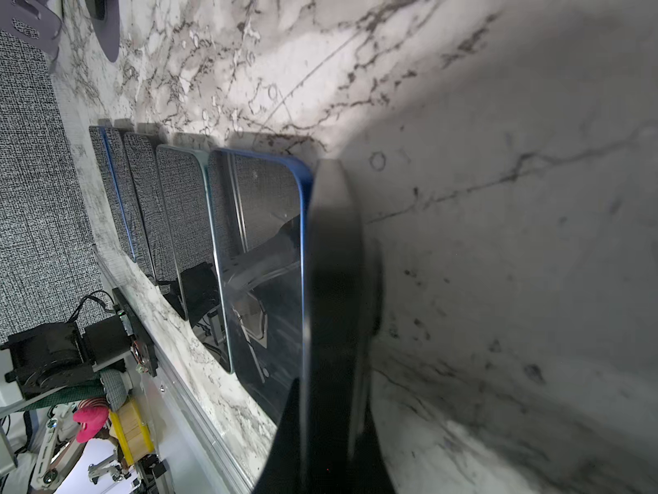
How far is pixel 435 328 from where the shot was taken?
88mm

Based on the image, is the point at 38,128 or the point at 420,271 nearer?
the point at 420,271

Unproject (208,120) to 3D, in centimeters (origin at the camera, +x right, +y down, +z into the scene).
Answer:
(-6.5, -6.4, 14.2)

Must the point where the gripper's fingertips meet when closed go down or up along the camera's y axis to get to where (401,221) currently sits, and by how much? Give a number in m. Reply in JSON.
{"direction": "up", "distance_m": 0.055}

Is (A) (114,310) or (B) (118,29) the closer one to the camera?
(B) (118,29)

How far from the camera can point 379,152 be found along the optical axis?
0.275 feet

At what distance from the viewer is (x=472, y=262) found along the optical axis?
0.076m

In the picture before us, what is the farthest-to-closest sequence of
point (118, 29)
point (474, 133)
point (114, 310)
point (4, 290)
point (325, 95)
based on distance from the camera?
1. point (4, 290)
2. point (114, 310)
3. point (118, 29)
4. point (325, 95)
5. point (474, 133)

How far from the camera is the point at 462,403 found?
0.089 m

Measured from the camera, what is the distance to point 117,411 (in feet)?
2.412

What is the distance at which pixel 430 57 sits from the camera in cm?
6.8

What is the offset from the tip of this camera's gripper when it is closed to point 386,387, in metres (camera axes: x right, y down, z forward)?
(0.030, 0.002, 0.012)

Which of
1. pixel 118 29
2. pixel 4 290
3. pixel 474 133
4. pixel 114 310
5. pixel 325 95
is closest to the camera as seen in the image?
pixel 474 133

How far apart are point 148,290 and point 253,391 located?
0.249 meters

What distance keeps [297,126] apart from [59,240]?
2.559 ft

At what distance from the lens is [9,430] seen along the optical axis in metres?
0.681

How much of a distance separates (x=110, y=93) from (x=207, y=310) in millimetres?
222

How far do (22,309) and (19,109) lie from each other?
1.333ft

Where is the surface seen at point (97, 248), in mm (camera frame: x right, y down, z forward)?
(-520, 4, 581)

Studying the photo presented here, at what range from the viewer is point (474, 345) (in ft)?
0.267

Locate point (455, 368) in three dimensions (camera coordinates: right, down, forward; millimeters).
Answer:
(38, 34, 87)

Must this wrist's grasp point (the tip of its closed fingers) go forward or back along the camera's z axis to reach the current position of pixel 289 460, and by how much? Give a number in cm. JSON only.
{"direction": "back", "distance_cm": 3.1}

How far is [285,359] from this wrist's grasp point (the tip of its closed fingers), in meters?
0.042

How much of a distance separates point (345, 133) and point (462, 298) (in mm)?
58

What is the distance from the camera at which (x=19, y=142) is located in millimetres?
500

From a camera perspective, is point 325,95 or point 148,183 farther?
point 148,183

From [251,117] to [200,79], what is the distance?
47 millimetres
